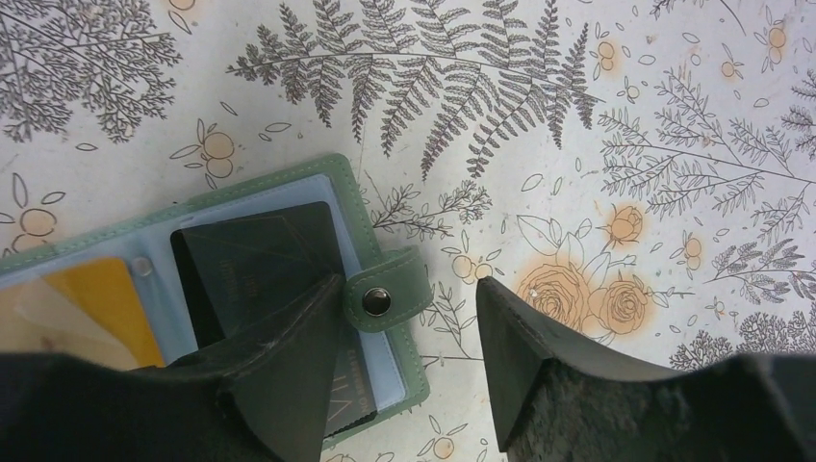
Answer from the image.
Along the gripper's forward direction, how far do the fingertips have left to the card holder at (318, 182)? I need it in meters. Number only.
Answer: 0.034
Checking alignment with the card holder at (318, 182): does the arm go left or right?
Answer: left
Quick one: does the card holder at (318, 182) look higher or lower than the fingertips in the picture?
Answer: higher
